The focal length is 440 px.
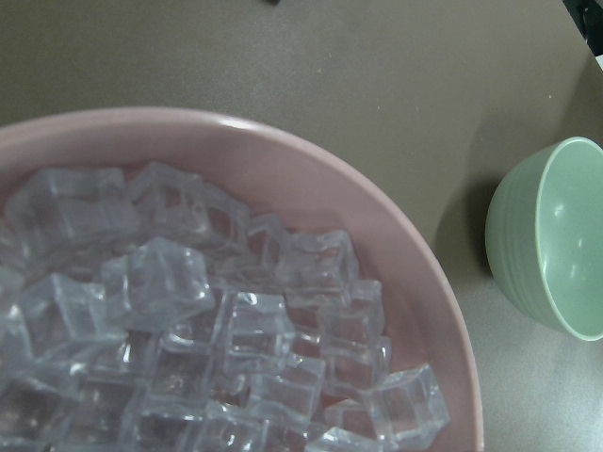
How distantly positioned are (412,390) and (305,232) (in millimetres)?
74

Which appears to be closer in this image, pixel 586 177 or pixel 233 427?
pixel 233 427

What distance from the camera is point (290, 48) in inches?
9.35

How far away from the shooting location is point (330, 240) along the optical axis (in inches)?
6.33

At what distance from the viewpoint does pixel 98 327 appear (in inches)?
4.94

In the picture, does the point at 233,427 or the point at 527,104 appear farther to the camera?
the point at 527,104

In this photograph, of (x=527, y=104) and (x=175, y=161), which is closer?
(x=175, y=161)

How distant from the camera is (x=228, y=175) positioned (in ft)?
0.457

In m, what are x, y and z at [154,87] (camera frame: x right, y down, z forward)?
(-0.067, -0.062, 0.197)

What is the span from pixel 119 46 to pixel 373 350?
16.8cm

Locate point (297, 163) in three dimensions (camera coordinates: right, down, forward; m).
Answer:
(-0.002, -0.018, 0.130)

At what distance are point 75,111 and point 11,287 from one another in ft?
0.307

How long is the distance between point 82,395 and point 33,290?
3.8cm

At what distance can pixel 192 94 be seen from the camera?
0.677 ft

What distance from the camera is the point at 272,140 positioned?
0.394 ft

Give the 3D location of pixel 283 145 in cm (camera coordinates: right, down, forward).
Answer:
(-0.5, -2.2, 12.2)

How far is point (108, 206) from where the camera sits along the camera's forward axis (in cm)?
12.3

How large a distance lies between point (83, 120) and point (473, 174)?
0.279 metres

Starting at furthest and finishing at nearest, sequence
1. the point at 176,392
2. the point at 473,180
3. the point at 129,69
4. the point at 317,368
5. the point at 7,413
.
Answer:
the point at 473,180, the point at 129,69, the point at 317,368, the point at 176,392, the point at 7,413

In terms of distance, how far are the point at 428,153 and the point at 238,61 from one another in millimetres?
141

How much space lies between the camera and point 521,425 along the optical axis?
1.093ft

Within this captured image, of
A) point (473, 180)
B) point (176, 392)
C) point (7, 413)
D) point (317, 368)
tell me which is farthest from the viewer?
point (473, 180)

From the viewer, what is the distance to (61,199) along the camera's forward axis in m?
0.115
